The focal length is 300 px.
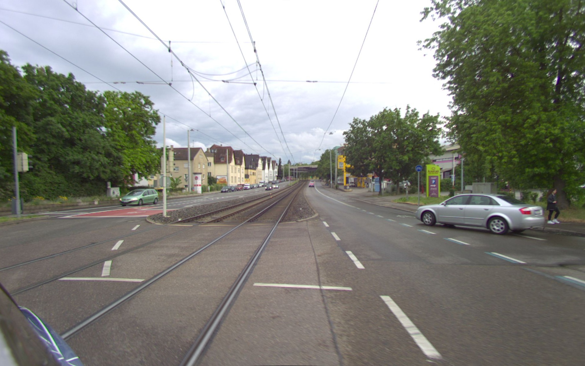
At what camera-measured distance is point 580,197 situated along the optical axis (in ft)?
46.9

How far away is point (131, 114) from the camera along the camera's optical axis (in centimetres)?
3930

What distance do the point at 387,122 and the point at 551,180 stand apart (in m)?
27.1

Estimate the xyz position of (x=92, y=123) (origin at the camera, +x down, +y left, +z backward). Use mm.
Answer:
(-6901, 23895, -37189)

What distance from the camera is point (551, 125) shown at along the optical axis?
13.2m

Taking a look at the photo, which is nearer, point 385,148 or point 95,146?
point 95,146

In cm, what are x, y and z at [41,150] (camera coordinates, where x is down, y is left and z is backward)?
(-278, 2256, -2788)

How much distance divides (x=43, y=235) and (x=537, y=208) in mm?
15324

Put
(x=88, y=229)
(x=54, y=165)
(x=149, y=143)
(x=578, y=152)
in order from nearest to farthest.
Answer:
(x=88, y=229)
(x=578, y=152)
(x=54, y=165)
(x=149, y=143)

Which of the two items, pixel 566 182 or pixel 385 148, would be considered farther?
pixel 385 148

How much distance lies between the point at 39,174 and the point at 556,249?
34934mm

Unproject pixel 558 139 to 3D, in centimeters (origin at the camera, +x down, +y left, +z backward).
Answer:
(-184, -1197, -1343)

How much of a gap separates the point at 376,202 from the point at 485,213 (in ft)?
69.0

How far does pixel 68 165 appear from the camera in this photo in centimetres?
3015

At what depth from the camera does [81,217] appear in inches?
586

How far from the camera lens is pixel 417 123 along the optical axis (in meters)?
41.9

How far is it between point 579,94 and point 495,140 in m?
4.53

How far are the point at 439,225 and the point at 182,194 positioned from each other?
43.2 metres

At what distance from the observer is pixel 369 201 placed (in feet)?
110

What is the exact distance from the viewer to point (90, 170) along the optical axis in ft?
104

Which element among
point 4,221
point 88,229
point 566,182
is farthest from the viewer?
point 566,182

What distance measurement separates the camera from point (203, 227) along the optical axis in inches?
422

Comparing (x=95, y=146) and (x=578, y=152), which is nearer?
(x=578, y=152)
